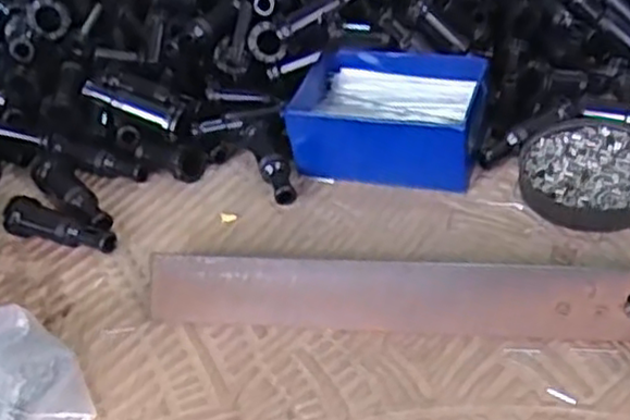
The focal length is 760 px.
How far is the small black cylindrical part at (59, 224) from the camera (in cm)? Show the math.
Edge pixels: (3, 210), (116, 244)
True size ≈ 7.0 cm
Apparent size = √((116 - 3)² + (244 - 210)²) = 118 px
Distance from the camera = focal length · true size / apparent size = 760 · 7.0 / 118 = 45.1 cm
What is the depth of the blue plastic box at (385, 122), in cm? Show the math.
Edge pixels: (283, 118), (484, 118)
True size ≈ 12.6 cm
Apparent size = 484 - 283 = 201 px
Distance from the camera = focal length · true size / apparent size = 760 · 12.6 / 201 = 47.6 cm
